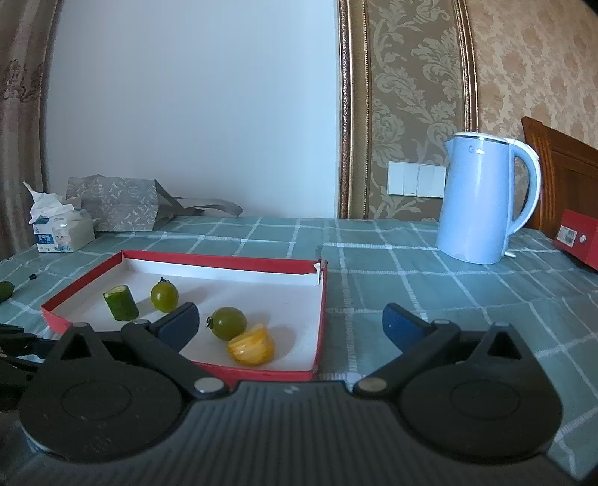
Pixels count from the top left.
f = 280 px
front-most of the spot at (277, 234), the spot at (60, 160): the spot at (277, 234)
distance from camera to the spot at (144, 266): 389 mm
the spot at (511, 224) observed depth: 398 mm
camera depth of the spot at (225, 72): 729 mm
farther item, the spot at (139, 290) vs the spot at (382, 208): the spot at (382, 208)
